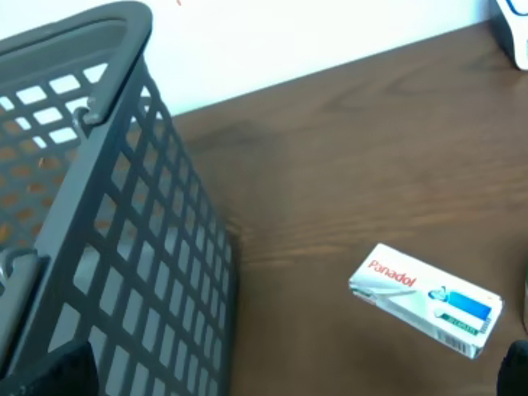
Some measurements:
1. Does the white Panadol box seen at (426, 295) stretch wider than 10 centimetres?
no
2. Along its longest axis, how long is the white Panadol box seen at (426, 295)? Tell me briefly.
close to 12.1 centimetres
